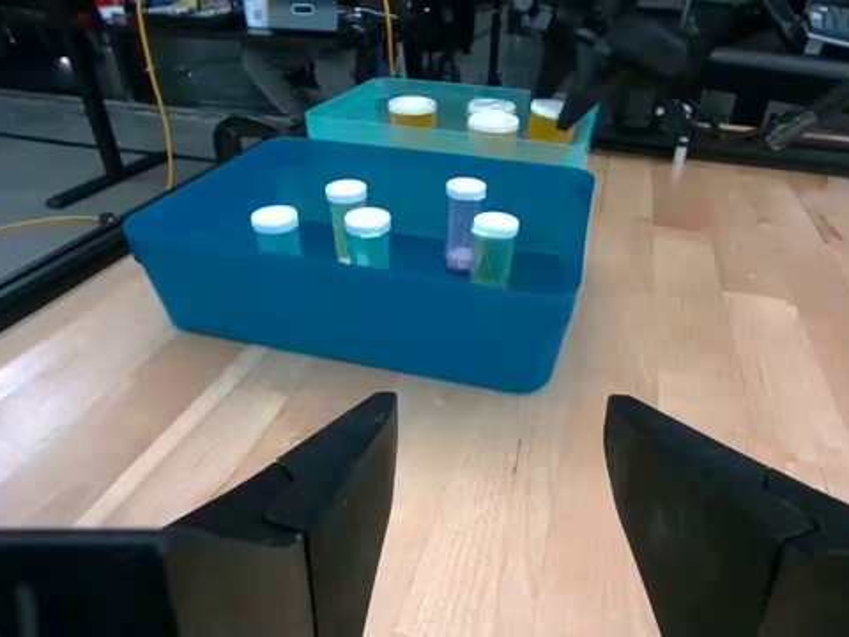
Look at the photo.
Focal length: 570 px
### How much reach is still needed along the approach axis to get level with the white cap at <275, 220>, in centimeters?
24.2 centimeters

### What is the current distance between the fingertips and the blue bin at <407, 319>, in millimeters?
194 millimeters

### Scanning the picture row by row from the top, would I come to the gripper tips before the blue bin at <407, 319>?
No

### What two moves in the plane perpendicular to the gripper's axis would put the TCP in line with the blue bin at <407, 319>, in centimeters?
Left 3.3 centimeters; down 4.4 centimeters

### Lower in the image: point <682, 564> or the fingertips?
Point <682, 564>

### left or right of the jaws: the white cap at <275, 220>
Left

